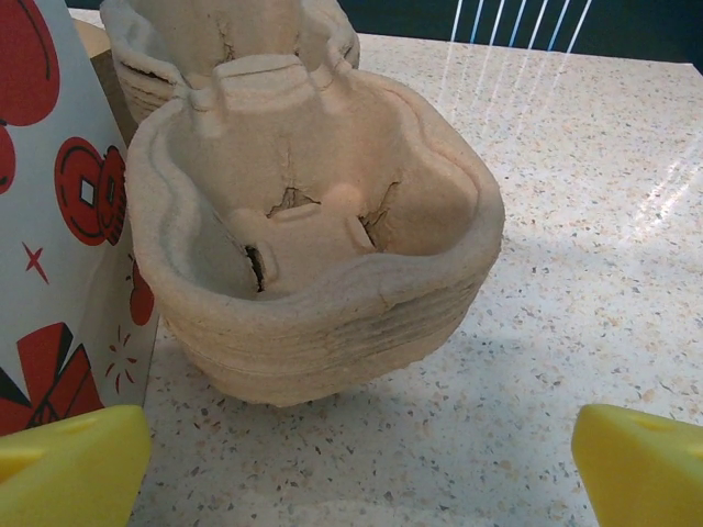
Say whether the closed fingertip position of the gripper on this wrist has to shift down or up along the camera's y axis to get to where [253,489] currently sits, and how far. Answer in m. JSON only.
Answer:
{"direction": "down", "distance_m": 0.044}

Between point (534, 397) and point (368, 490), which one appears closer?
point (368, 490)

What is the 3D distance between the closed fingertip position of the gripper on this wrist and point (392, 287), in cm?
3.2

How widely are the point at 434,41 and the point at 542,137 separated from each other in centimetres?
16.6

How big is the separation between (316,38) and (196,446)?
0.177 meters

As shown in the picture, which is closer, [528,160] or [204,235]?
[204,235]

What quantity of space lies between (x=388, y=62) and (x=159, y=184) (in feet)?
1.012

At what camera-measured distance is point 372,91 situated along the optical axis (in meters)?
0.155

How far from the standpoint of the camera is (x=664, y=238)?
9.72 inches

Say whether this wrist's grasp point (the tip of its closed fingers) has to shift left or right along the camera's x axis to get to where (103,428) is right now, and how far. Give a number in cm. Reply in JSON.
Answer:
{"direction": "left", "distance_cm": 4.8}

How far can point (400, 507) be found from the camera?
150 mm

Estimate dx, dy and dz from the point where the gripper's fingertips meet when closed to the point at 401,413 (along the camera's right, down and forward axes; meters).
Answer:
(0.018, 0.024, 0.079)

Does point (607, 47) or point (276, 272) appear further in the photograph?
point (607, 47)

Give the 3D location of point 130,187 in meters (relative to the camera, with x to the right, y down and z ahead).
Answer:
(-0.062, -0.022, 0.118)

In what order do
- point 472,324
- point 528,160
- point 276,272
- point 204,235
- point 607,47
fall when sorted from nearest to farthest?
point 204,235, point 276,272, point 472,324, point 528,160, point 607,47

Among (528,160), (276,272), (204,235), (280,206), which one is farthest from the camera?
(528,160)

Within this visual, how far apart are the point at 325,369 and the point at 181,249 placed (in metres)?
0.049

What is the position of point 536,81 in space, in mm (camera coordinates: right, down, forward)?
(156, -159, 363)

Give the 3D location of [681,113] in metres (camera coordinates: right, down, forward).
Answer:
(0.264, -0.124, 0.342)

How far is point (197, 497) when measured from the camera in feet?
0.489

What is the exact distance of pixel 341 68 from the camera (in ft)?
0.532

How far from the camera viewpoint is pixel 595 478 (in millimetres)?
86

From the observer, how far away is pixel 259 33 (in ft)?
0.742

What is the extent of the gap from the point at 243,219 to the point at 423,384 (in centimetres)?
10.0

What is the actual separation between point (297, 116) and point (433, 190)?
56 mm

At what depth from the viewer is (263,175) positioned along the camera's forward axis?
6.33 inches

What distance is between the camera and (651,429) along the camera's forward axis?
0.076 meters
